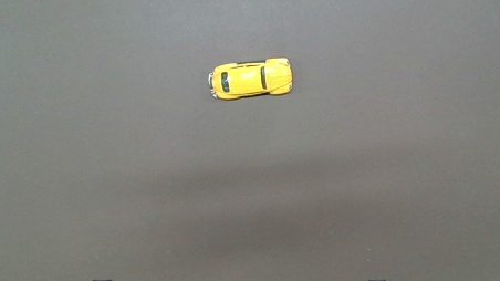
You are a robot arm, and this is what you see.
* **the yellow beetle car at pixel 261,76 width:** 43 mm
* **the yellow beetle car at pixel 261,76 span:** 109 mm
